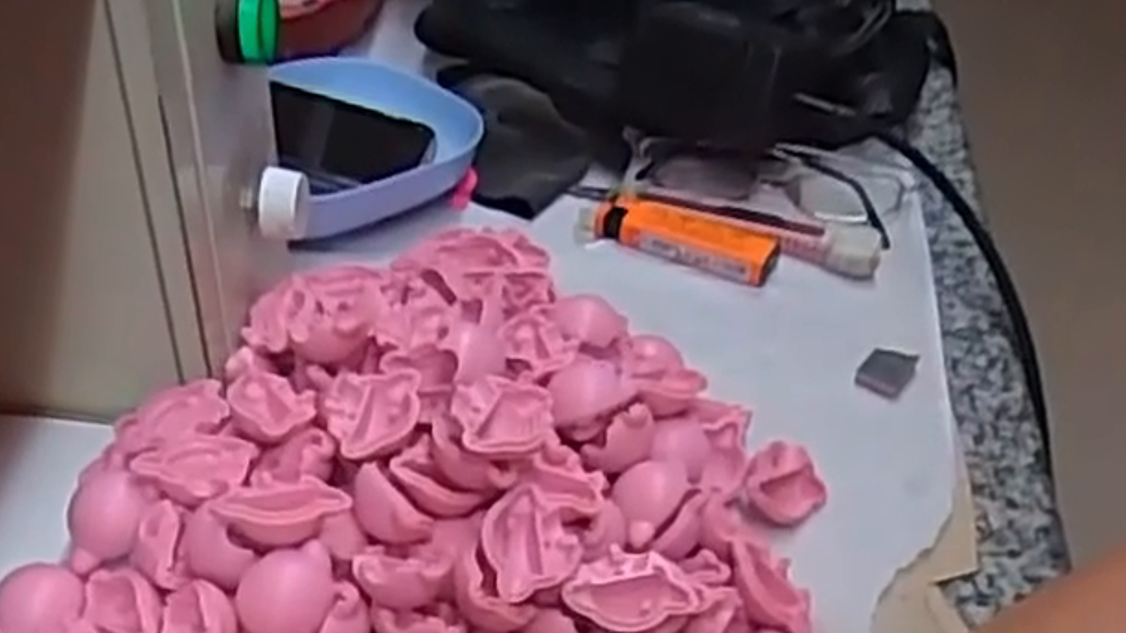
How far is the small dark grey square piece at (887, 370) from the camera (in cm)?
51.6
